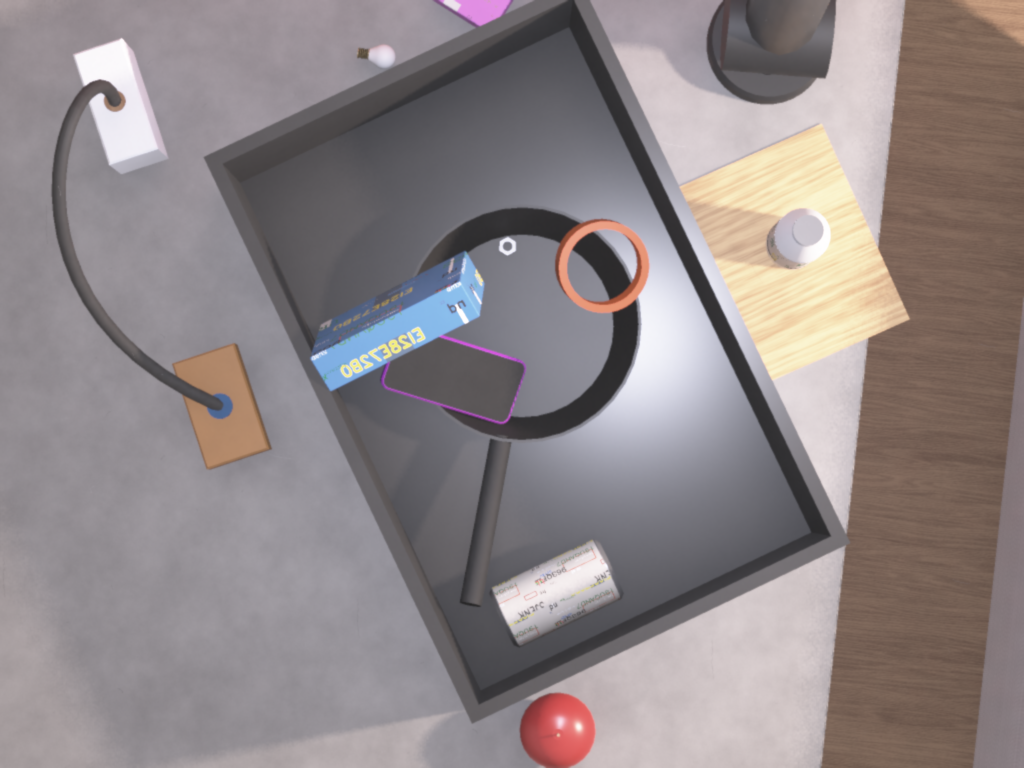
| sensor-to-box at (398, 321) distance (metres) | 2.48 |
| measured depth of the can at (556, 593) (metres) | 2.60 |
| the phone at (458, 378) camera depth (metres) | 2.62 |
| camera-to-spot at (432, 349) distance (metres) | 2.61 |
